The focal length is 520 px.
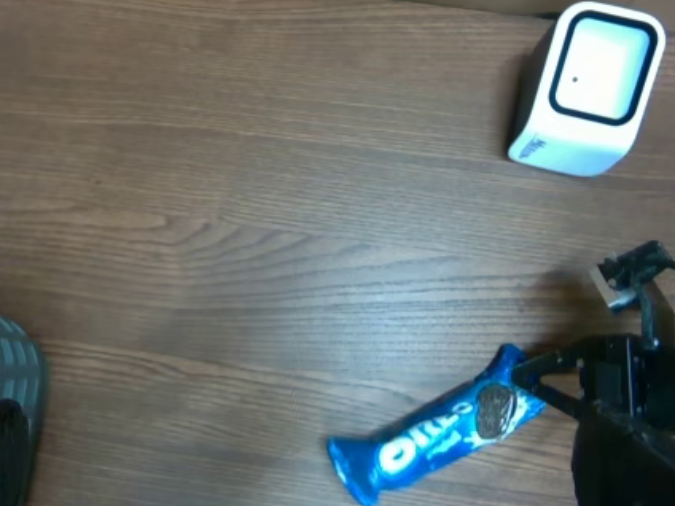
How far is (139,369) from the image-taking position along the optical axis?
1.429 feet

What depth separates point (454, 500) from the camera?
1.443 ft

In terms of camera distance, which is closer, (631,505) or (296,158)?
(631,505)

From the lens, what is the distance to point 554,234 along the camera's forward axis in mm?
490

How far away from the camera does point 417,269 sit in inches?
18.61

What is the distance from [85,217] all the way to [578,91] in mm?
442

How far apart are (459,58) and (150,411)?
0.438 m

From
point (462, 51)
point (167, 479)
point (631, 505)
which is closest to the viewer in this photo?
point (631, 505)

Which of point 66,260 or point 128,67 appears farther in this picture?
point 128,67

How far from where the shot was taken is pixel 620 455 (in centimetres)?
8.3

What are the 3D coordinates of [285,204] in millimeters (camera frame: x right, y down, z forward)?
(-49, -45, 473)

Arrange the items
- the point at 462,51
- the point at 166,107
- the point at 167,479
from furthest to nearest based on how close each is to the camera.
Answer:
the point at 462,51, the point at 166,107, the point at 167,479

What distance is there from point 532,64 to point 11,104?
19.39 inches

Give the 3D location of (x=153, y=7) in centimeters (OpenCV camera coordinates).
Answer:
(-18.5, -24.7, 50.0)

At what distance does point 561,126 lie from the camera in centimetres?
44.2

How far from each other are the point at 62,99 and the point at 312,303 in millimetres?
310

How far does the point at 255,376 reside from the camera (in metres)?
0.443

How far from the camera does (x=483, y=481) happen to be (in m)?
0.445

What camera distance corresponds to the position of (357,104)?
1.632 feet

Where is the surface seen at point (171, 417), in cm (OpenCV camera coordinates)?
(-14.2, 14.1, 43.1)

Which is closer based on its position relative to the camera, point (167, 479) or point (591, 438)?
point (591, 438)

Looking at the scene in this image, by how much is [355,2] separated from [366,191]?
19.8cm

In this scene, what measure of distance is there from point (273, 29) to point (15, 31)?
0.257 meters
